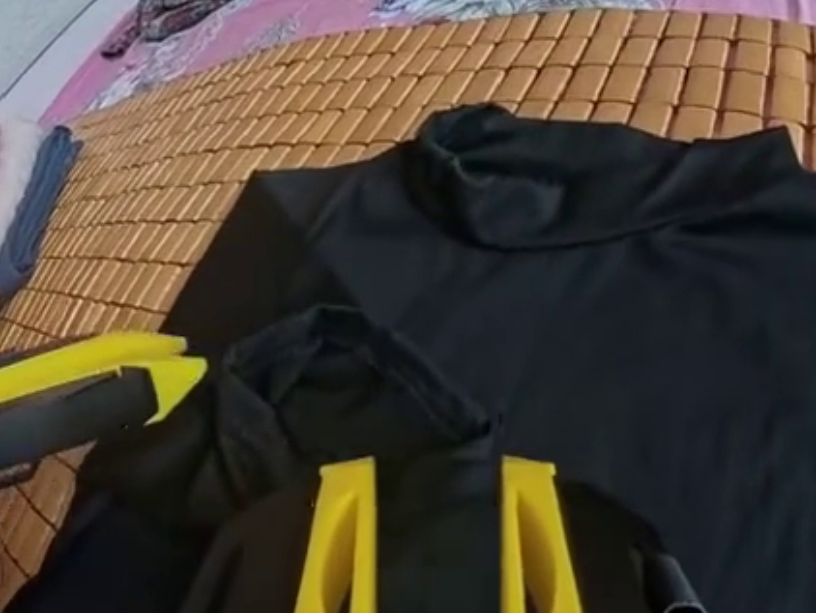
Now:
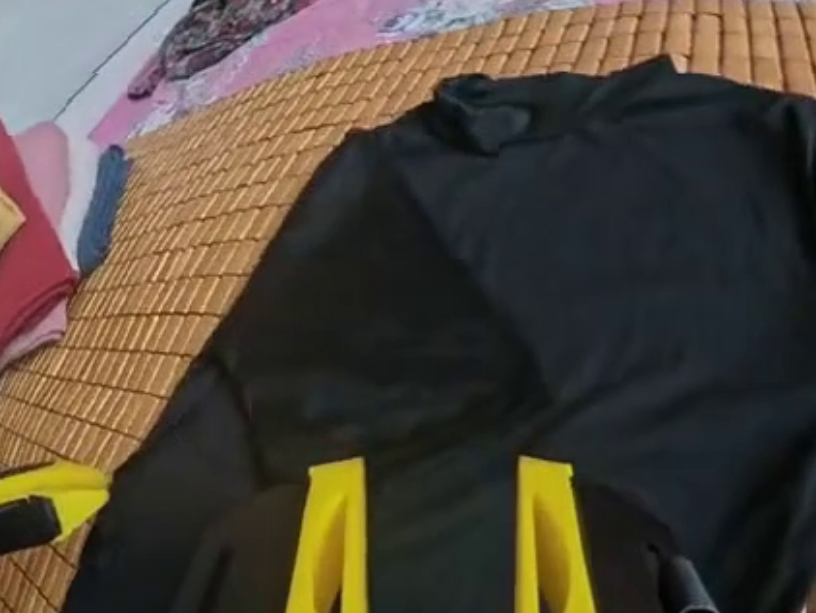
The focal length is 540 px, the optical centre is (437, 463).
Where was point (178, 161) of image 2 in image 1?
[123, 156]
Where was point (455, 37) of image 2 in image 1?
[468, 30]
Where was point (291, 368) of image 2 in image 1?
[182, 569]
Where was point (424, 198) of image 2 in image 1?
[384, 317]
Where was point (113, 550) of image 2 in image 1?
out of view
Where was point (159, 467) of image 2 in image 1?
out of view
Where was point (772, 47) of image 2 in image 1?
out of view
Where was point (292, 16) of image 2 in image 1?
out of view
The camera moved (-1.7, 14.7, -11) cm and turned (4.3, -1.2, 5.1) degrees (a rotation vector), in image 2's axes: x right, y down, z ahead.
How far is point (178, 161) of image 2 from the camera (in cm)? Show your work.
Match in image 1: (123, 156)
Lens distortion: too large to triangulate
Depth by eye ≈ 65.1 cm
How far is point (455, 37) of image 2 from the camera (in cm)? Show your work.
Match in image 1: (468, 30)
Lens distortion: too large to triangulate
Depth by eye ≈ 48.8 cm
